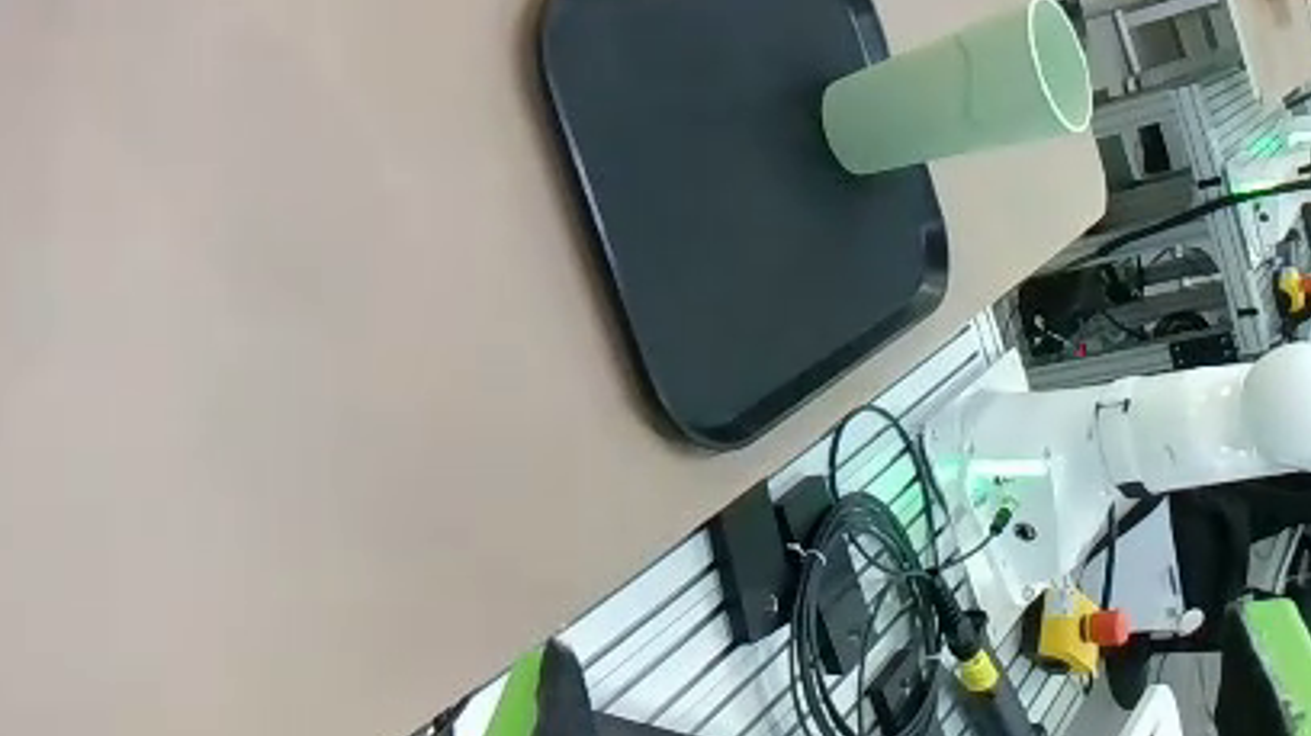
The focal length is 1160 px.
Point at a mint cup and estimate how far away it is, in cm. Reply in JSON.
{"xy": [1004, 81], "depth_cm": 67.7}
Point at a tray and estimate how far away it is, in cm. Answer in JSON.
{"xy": [766, 268], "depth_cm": 67.1}
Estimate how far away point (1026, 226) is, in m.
0.994
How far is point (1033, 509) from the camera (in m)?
1.094
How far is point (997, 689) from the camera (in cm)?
103.1
